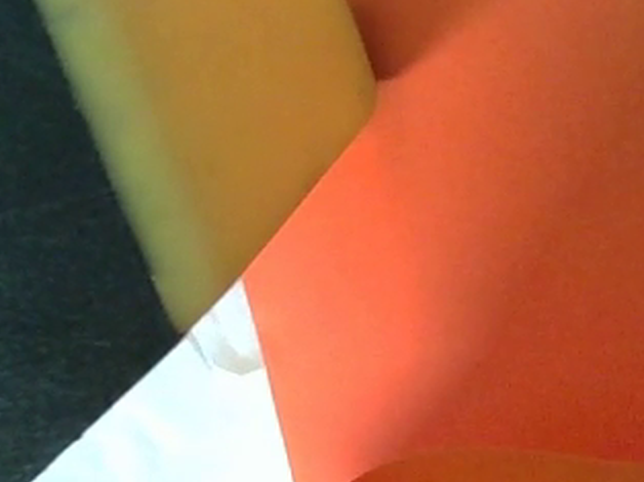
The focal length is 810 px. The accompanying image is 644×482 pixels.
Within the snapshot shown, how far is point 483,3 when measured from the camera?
0.09 meters

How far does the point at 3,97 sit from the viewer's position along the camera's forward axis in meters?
0.06

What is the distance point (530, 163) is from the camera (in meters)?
0.09

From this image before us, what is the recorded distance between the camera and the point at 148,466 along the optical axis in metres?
0.17

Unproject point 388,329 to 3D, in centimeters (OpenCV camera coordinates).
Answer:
(0.9, 1.2, 10.9)

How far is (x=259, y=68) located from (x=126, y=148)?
0.02 metres

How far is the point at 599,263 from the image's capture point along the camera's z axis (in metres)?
0.09

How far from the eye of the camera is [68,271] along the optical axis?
0.211ft

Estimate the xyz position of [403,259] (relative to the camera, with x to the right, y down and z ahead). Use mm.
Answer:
(10, 2, 103)

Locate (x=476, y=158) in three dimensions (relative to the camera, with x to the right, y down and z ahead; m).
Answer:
(0.017, -0.009, 0.091)

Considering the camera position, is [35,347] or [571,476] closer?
[35,347]

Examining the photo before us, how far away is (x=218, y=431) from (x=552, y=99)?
9.2cm

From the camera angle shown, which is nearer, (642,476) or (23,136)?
(23,136)

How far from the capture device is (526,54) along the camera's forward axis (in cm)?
8.4

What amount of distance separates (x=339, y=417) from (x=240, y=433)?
28 millimetres

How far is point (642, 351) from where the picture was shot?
0.08 meters

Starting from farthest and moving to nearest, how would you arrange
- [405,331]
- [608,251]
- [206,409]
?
1. [206,409]
2. [405,331]
3. [608,251]

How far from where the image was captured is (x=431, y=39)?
91 mm

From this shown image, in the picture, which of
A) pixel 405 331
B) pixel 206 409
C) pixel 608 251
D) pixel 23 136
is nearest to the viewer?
pixel 23 136

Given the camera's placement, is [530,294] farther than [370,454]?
No

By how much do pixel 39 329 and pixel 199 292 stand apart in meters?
0.01

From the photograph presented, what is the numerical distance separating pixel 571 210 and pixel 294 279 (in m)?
0.05

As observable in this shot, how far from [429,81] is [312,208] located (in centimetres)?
2.7
